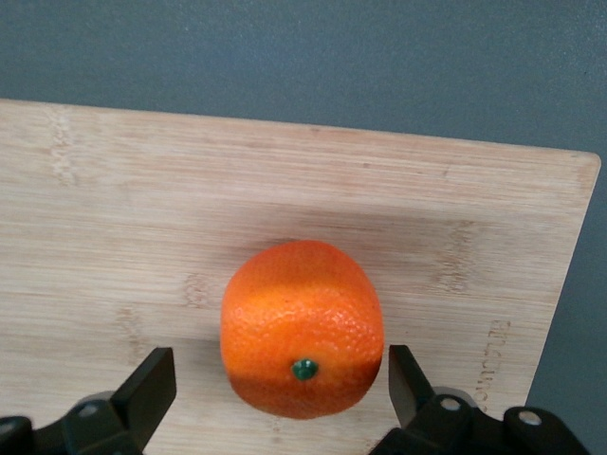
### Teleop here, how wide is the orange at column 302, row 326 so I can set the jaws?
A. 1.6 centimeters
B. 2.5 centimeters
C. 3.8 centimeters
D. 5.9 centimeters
D

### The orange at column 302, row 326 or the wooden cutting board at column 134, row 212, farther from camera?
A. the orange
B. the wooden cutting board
B

